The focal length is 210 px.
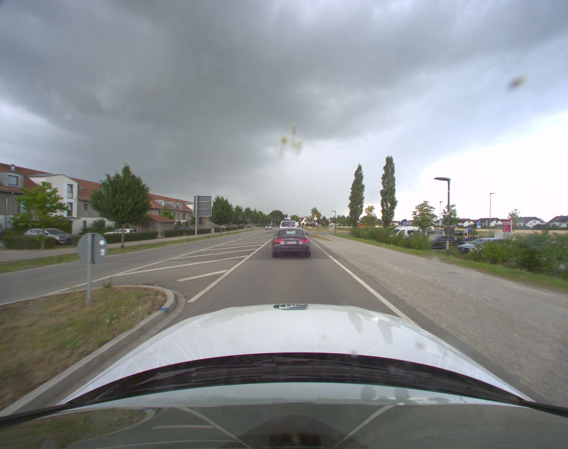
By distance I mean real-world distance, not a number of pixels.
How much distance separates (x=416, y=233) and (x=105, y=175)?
26.3 meters

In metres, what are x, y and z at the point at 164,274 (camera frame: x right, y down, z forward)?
(-3.91, 1.59, 6.71)

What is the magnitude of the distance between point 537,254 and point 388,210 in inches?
1647

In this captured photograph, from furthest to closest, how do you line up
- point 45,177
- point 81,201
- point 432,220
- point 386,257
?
point 81,201, point 45,177, point 432,220, point 386,257

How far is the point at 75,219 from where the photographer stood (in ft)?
114

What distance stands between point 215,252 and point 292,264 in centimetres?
607

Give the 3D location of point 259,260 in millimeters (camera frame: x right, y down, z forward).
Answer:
(-1214, 1557, 9004)

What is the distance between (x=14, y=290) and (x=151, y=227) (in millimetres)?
32786

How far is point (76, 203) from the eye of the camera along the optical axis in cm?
3494

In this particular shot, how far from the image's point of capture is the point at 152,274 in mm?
6597

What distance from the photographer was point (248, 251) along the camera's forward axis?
39.4ft

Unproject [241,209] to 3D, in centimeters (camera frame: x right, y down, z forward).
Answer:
(-1184, -358, 5413)

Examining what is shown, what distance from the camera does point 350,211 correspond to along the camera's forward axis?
49850 mm

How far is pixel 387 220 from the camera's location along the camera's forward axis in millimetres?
47822

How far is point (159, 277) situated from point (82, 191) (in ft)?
149

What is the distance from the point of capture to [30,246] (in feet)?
63.5

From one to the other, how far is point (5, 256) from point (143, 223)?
1904cm

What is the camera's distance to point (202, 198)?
95.2 ft

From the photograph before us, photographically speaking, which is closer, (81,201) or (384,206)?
(81,201)

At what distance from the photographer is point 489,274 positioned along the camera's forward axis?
7.36m

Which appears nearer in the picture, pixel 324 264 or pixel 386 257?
pixel 324 264

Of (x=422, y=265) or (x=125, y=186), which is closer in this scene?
(x=422, y=265)

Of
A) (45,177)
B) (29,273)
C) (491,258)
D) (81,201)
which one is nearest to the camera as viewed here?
(29,273)
